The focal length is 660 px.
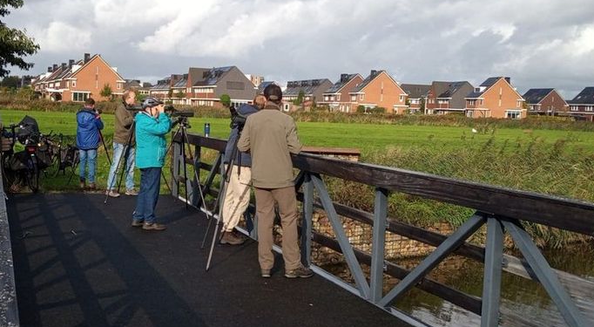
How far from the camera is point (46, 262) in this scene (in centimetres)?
630

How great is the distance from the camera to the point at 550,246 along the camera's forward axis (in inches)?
576

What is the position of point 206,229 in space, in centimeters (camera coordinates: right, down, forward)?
(-109, 80, 788)

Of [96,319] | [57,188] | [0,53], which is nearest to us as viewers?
[96,319]

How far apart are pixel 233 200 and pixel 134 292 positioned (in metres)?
2.23

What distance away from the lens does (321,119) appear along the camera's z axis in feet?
196

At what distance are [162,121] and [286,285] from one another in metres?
3.09

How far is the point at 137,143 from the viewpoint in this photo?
8.18 metres

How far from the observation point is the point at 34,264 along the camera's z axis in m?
6.17

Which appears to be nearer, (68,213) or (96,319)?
(96,319)

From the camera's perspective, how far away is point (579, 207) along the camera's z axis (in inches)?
141

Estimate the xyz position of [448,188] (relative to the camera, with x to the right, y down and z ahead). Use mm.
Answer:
(1010, 172, 4622)

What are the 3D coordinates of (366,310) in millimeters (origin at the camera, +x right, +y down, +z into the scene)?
(533, 1157, 5285)

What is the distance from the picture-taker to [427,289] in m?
5.18

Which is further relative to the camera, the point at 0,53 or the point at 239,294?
the point at 0,53

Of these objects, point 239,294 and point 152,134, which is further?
point 152,134

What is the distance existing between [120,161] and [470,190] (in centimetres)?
802

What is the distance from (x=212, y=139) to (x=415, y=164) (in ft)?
30.1

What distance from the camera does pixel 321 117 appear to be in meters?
60.1

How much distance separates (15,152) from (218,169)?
5.17 meters

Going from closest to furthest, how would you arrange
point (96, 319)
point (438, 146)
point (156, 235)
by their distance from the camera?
point (96, 319)
point (156, 235)
point (438, 146)

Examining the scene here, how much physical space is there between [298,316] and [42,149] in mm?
8508

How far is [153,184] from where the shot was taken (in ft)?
26.7
